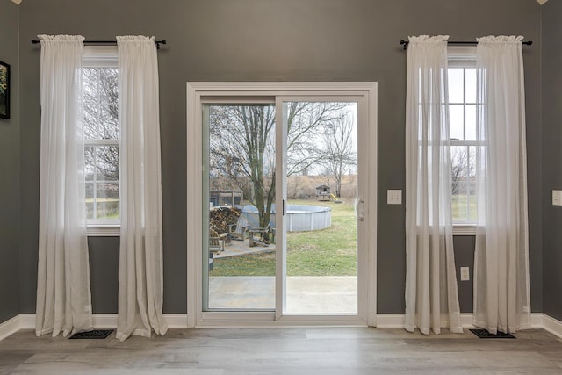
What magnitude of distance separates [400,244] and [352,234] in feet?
1.37

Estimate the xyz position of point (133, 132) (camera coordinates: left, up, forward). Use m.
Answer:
(1.22, 0.46, 2.66)

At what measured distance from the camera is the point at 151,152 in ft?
8.80

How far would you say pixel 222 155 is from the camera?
2904 millimetres

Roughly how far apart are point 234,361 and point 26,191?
2.29m

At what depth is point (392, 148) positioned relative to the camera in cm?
280

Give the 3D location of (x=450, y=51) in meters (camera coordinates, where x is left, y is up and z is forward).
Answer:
(-1.47, 1.18, 2.80)

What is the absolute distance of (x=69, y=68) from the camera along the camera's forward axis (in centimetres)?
270

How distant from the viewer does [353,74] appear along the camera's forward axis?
280cm

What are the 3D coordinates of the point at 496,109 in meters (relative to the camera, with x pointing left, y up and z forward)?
(-1.82, 0.66, 2.71)

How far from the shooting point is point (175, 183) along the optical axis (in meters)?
2.81

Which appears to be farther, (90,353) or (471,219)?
(471,219)

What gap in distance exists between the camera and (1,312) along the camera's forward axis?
104 inches

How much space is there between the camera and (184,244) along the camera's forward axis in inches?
111

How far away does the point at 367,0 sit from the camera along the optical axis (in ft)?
9.18

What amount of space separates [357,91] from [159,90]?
5.65 ft

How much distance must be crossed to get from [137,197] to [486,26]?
3.32 m

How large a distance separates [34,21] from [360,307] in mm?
3781

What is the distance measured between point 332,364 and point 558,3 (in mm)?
3412
